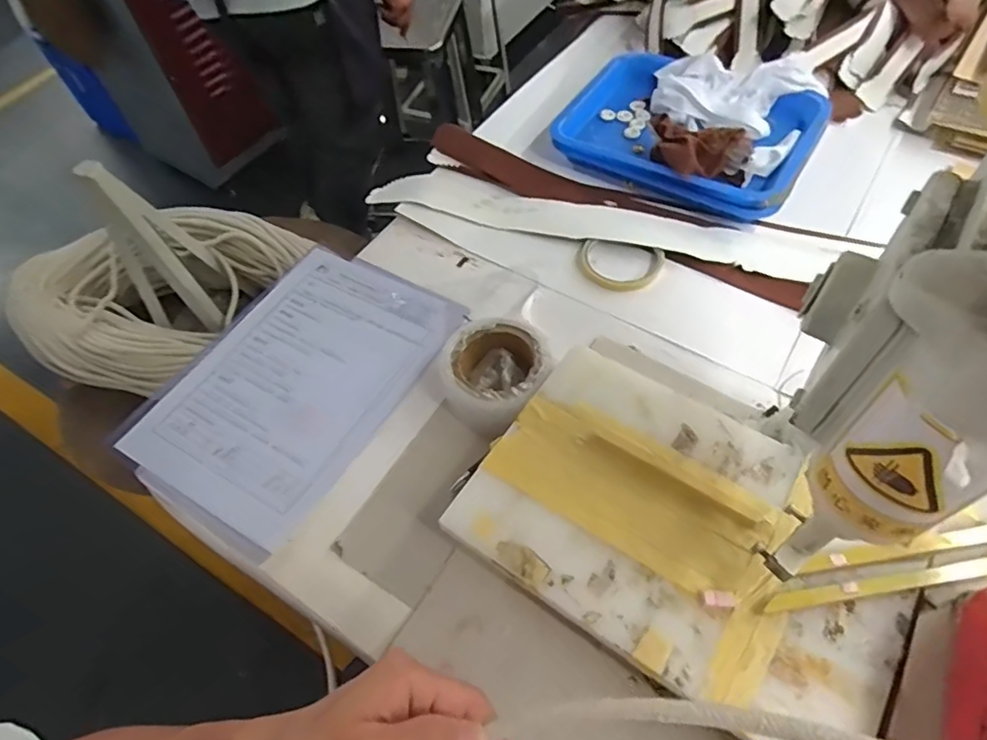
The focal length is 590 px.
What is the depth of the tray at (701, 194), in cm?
71.8
